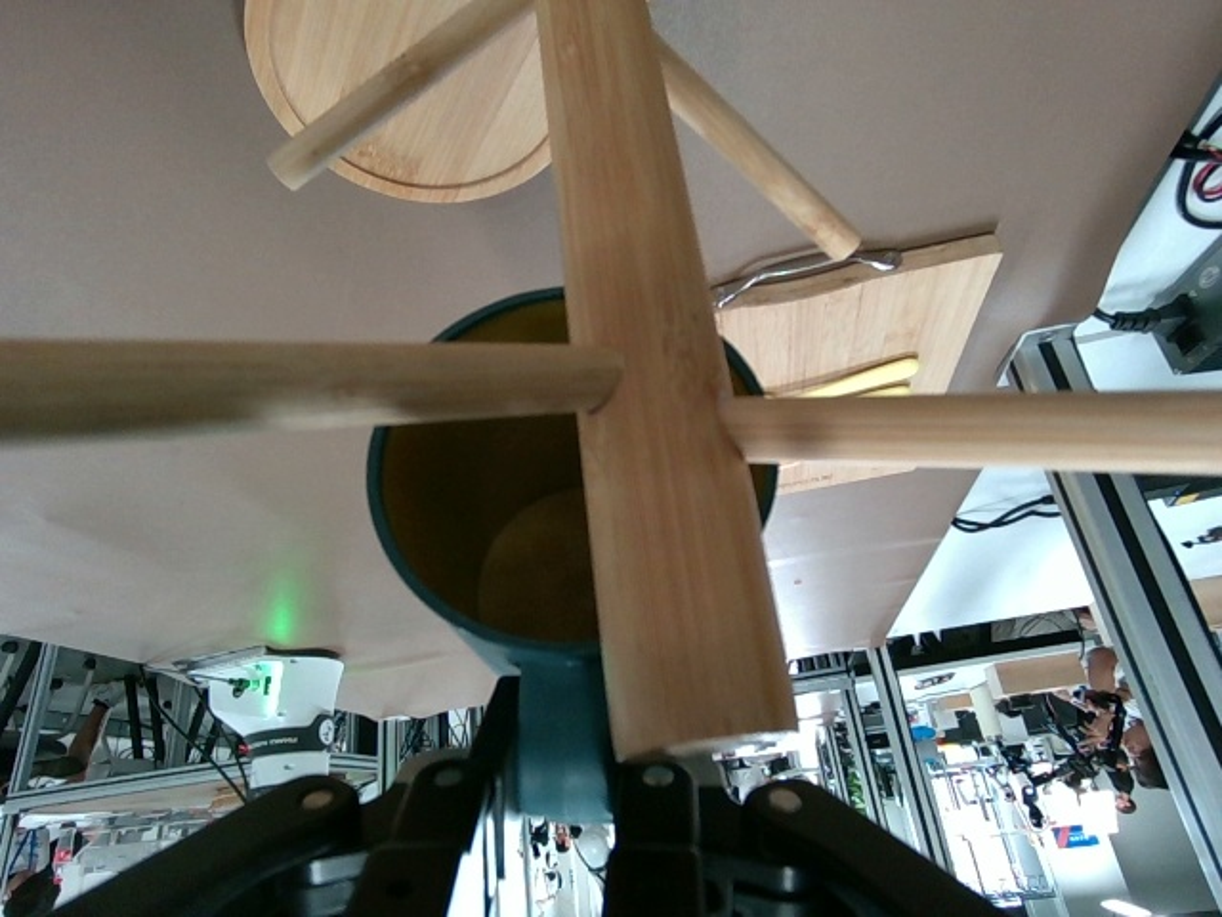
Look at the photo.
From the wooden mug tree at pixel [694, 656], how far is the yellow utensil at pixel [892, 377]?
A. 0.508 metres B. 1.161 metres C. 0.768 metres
A.
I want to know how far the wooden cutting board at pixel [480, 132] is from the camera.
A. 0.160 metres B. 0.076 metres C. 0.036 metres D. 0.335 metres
D.
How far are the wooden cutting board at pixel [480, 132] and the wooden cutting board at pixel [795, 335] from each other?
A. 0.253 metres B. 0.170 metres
A.
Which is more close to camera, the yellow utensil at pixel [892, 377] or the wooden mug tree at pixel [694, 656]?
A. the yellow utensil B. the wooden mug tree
B.
